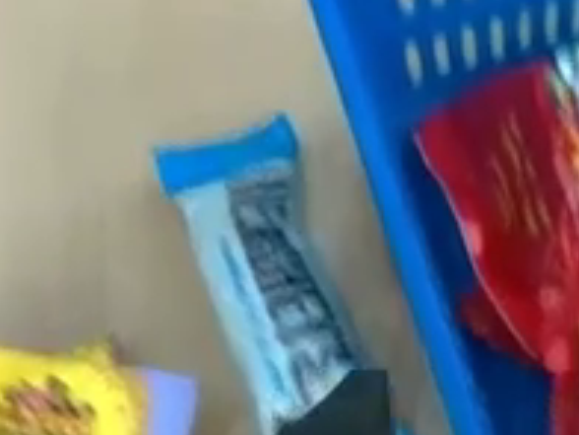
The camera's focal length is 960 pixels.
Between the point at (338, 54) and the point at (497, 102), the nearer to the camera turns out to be the point at (338, 54).
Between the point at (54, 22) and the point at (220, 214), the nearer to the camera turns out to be the point at (220, 214).
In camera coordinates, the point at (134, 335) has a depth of 23.2 cm.
